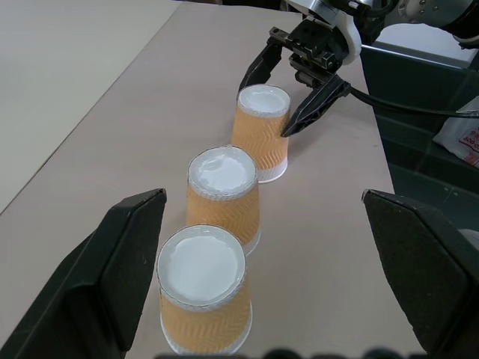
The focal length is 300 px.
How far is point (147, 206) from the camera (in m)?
0.09
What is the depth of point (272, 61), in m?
0.34
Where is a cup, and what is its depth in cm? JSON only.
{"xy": [206, 313], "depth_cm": 17.1}
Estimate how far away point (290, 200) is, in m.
0.32
